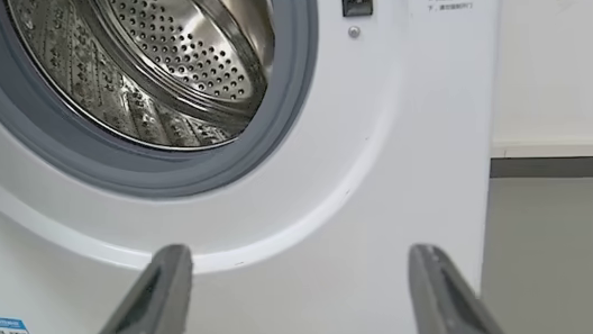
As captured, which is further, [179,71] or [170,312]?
[179,71]

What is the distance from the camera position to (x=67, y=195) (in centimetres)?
57.6

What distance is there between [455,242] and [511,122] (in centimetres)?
62.0

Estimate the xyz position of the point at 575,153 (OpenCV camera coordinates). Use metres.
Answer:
(0.507, -0.023, 1.024)

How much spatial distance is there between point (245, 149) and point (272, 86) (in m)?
0.06

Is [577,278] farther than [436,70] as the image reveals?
Yes

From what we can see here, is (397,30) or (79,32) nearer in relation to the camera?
(397,30)

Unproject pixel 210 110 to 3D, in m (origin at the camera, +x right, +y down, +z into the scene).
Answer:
(-0.139, -0.088, 0.906)

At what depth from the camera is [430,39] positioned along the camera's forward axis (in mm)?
407

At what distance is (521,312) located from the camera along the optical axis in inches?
30.74

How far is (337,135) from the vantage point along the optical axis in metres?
0.48

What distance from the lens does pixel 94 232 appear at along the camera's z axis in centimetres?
59.1

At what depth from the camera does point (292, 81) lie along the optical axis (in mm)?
465

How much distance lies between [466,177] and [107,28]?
0.65 meters

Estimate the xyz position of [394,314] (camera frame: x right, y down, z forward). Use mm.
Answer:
(97, 146, 542)

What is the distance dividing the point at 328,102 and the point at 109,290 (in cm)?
33.1

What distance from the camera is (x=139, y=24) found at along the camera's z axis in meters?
0.88

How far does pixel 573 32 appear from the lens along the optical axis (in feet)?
3.10

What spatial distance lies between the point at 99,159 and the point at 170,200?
0.08 meters

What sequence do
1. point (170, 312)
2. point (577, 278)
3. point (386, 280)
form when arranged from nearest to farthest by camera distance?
point (170, 312) < point (386, 280) < point (577, 278)

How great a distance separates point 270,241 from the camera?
0.54m

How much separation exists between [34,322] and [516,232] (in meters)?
0.76

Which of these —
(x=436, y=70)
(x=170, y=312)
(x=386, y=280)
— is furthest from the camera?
(x=386, y=280)
